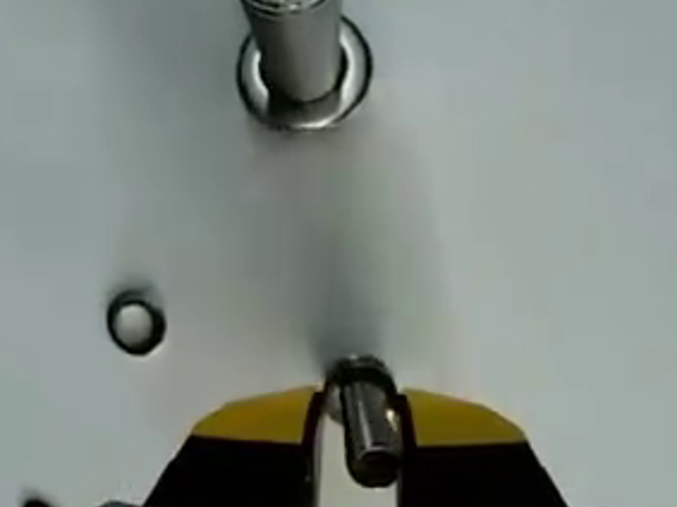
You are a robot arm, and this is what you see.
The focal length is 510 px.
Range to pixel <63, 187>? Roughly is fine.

14 cm.

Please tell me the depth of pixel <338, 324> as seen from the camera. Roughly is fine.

14 cm.

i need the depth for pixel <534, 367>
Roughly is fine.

14 cm.

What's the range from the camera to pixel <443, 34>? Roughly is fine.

15 cm.

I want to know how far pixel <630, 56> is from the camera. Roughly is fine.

15 cm.

